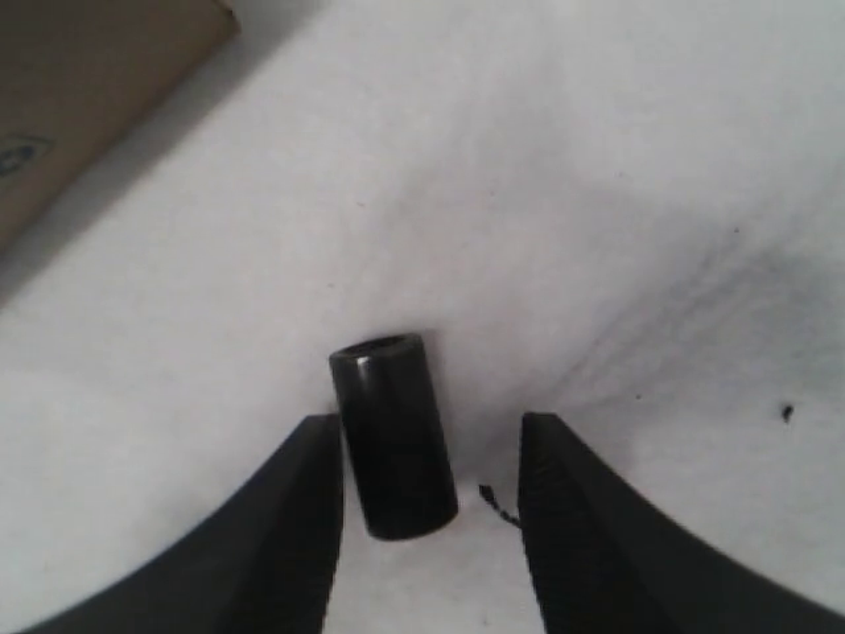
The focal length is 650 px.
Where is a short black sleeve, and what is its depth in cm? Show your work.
Location: (394, 437)
Opposite edges: (373, 340), (416, 536)
Size in the image = √((416 − 373)² + (536 − 340)²) = 201 px
True size ≈ 3.8 cm
Depth = focal length × true size ÷ size in the image = 650 × 3.8 ÷ 201 = 12.3 cm
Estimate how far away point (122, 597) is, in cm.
6.5
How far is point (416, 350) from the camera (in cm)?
12.5
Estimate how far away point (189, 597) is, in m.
0.065
